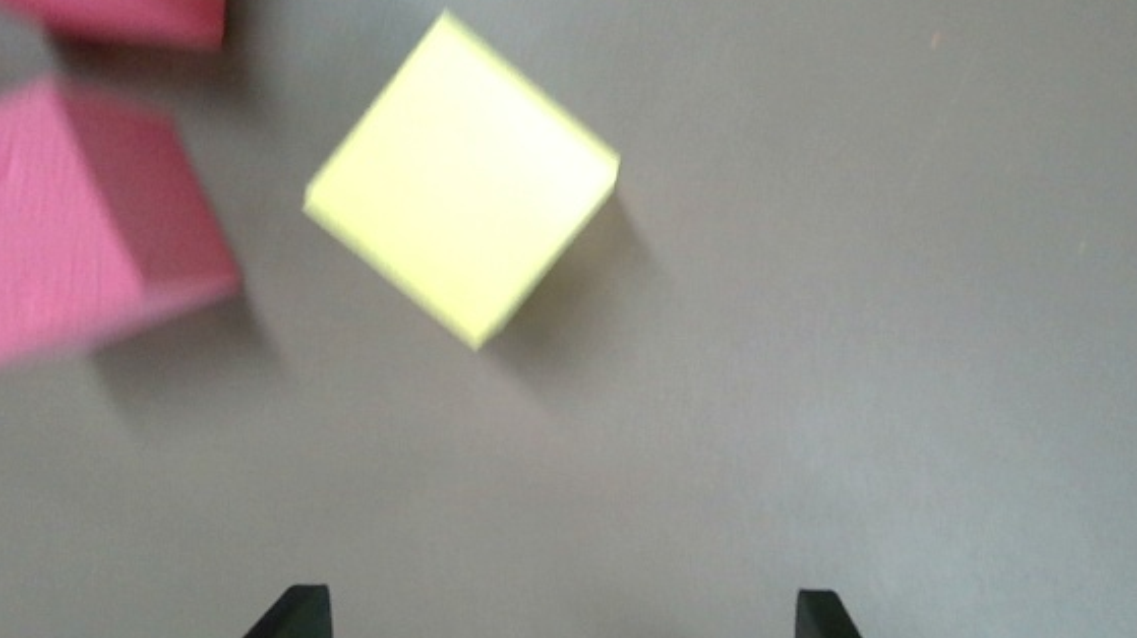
camera-to-yellow block seen at <464, 183> distance: 206 mm
the yellow block seen at <464, 183> grasp width: 61 mm
